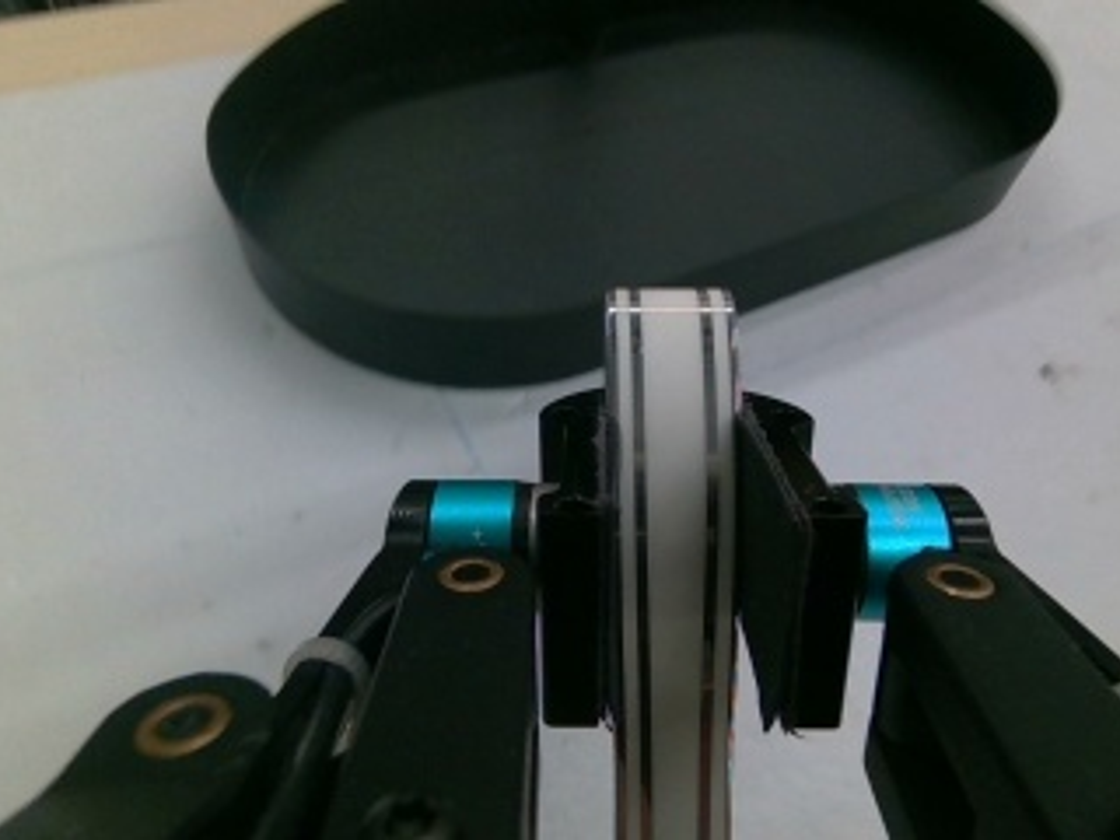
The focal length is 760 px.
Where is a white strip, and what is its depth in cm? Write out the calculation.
Position in the image: (670, 355)
Edge pixels: (621, 565), (733, 565)
Size in pixels = 733 - 621 = 112 px
Actual size ~ 1.4 cm
Distance = focal length * actual size / size in pixels = 760 * 1.4 / 112 = 9.5 cm
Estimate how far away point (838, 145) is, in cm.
28.5
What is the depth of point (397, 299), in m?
0.220
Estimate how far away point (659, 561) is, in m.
0.091
